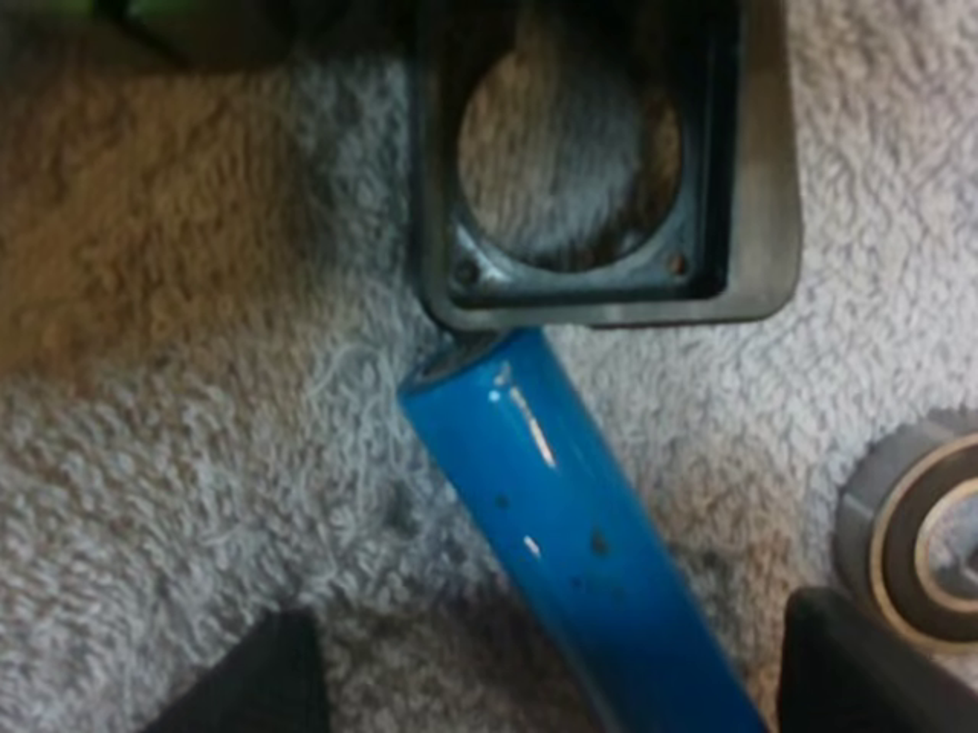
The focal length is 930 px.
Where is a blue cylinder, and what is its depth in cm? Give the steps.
Location: (494, 408)
Endpoints: (519, 590), (645, 517)
Size in the image = √((645 − 519)² + (590 − 517)²) = 146 px
True size ≈ 1.6 cm
Distance from the camera = focal length × true size ÷ size in the image = 930 × 1.6 ÷ 146 = 10.2 cm
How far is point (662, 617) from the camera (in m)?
0.105
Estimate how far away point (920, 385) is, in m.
0.122
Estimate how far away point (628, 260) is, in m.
0.100
